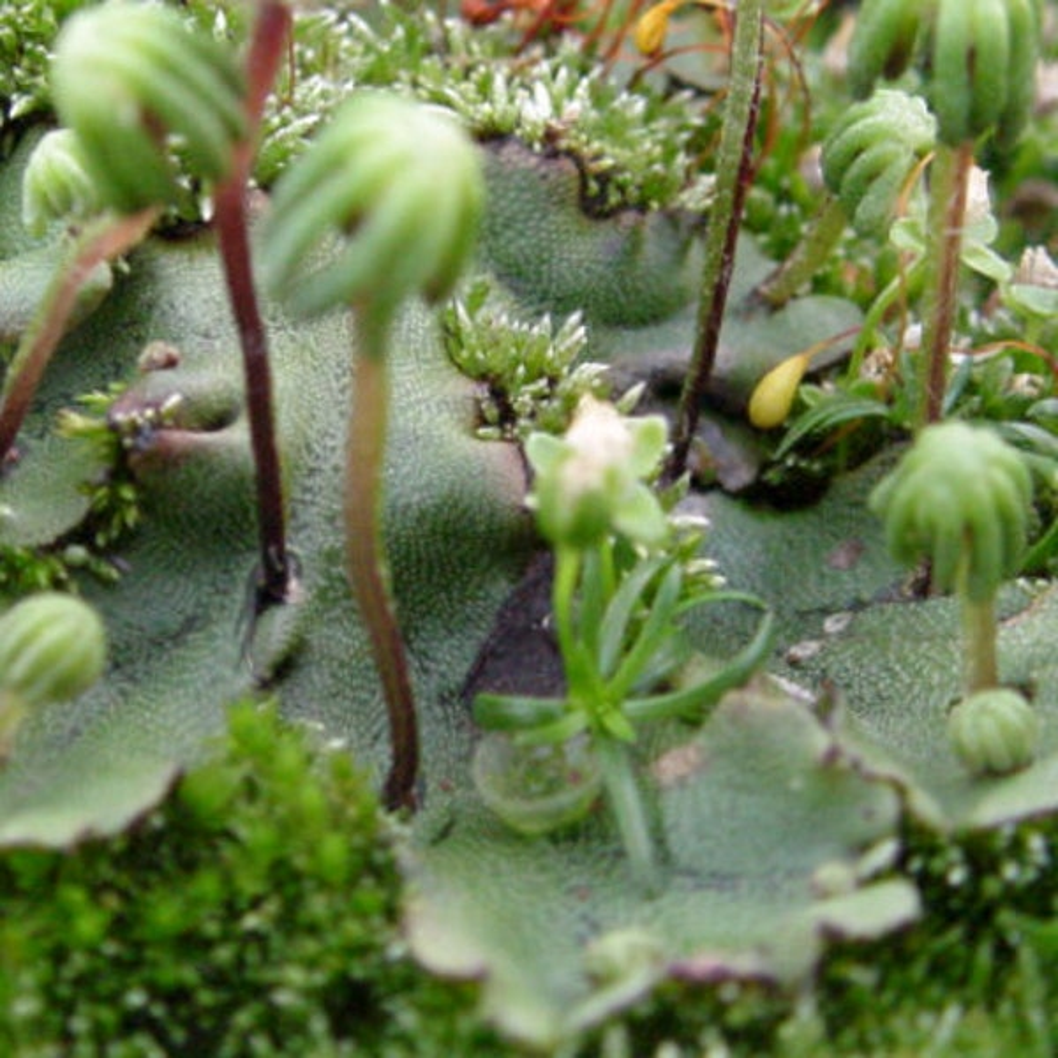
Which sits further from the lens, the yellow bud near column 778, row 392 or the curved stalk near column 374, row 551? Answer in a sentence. From the camera's viewpoint, the farther of the curved stalk near column 374, row 551 and the yellow bud near column 778, row 392 is the yellow bud.
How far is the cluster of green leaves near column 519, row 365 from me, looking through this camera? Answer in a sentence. The depth of the cluster of green leaves near column 519, row 365 is 12.2 centimetres.
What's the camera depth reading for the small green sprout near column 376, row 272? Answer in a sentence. The distance from the camera to the small green sprout near column 376, row 272 comes out to 8.9 centimetres.
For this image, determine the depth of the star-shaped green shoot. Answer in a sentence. The photo places the star-shaped green shoot at a depth of 10.7 centimetres.
